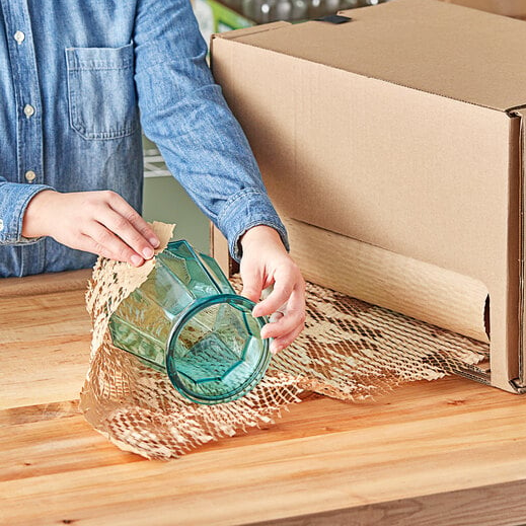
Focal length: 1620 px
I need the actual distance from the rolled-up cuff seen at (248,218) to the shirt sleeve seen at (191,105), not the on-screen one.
Approx. 0.22 m.

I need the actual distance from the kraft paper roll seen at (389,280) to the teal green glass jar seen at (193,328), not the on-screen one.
Approx. 0.30 m.

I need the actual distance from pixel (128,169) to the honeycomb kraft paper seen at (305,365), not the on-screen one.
Approx. 0.68 m.

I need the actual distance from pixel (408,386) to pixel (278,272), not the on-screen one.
Approx. 0.20 m.

